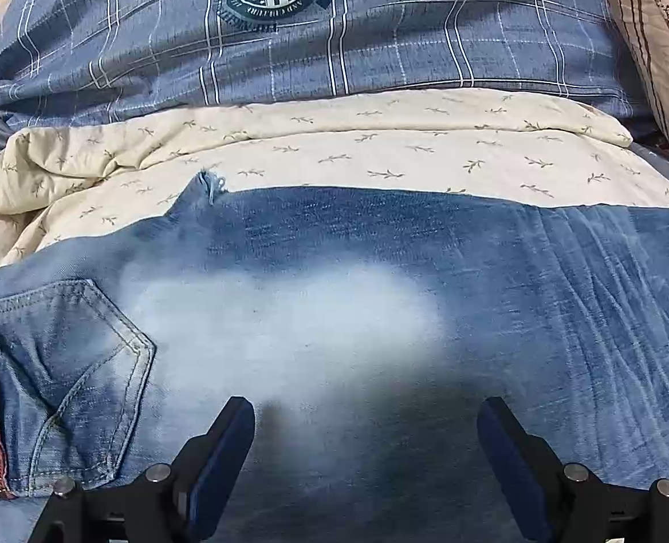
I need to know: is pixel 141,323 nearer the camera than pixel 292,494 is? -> No
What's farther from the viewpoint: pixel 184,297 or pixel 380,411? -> Pixel 184,297
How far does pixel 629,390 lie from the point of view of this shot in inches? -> Approximately 4.6 in
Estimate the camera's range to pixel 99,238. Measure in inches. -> Approximately 6.8 in
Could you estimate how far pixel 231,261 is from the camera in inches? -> Approximately 7.0 in
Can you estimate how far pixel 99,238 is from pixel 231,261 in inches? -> Approximately 3.4 in
